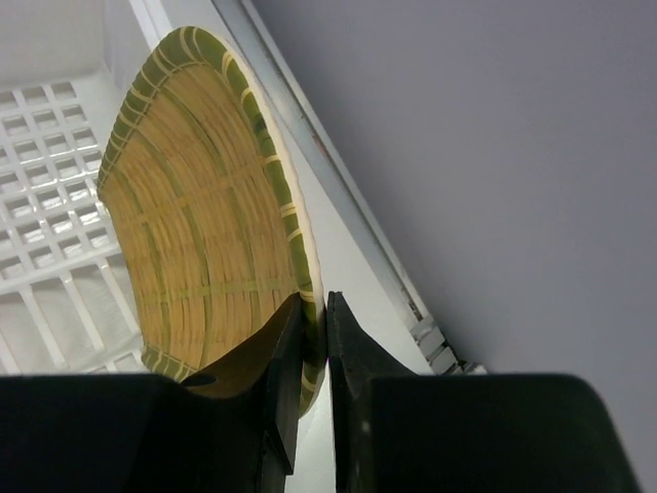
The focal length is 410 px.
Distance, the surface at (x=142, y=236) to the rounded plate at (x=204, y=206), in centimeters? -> 7.6
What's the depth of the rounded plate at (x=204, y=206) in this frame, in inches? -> 7.7
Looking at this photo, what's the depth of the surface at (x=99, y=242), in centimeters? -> 30.7
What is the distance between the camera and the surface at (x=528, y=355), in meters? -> 0.414
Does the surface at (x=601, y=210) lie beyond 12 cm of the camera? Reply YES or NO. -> YES
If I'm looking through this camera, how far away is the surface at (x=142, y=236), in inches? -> 9.7
